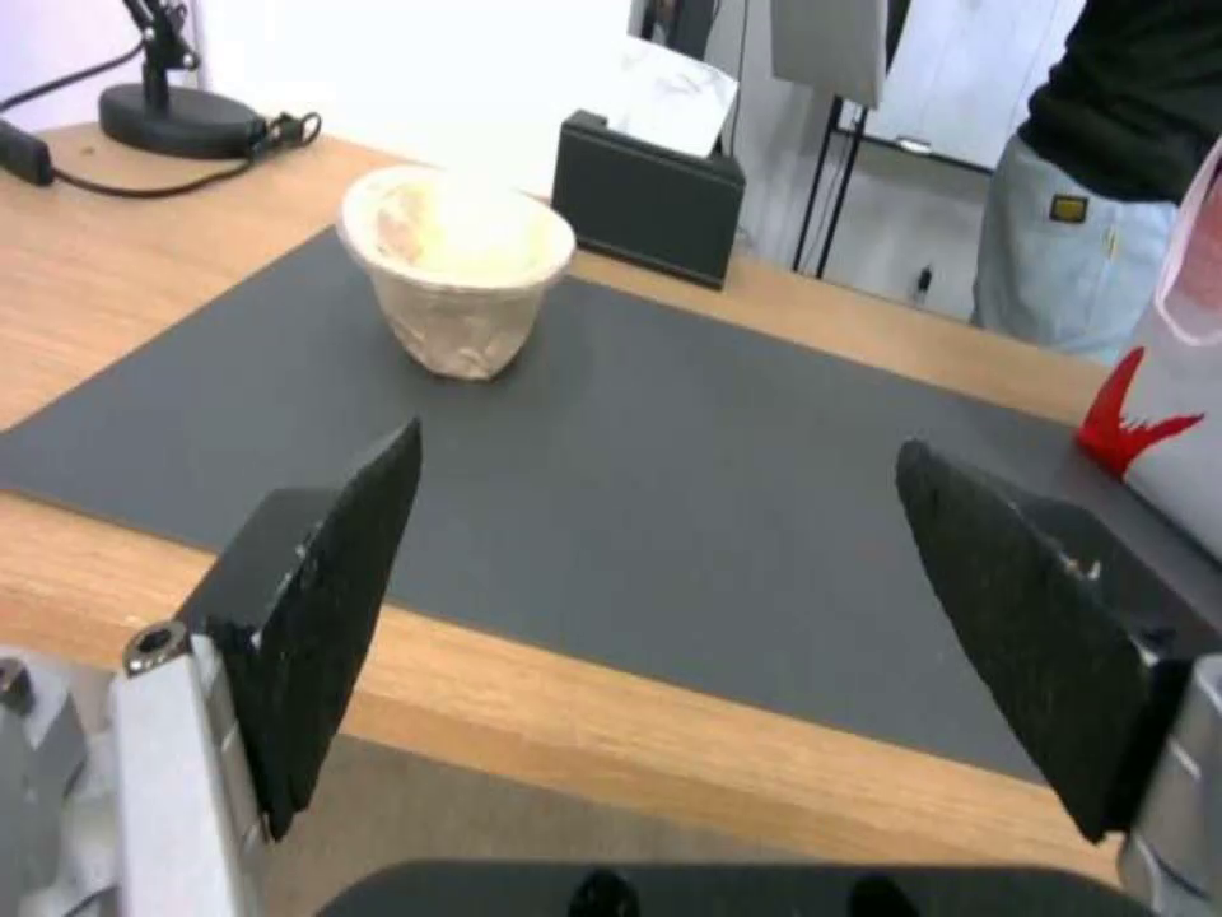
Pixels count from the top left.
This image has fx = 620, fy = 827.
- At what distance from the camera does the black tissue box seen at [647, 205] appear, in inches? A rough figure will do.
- about 25 inches
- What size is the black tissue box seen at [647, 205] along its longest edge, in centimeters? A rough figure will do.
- about 19 centimeters
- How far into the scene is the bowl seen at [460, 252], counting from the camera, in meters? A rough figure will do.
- about 0.47 meters
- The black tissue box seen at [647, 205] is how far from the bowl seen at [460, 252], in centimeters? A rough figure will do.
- about 25 centimeters
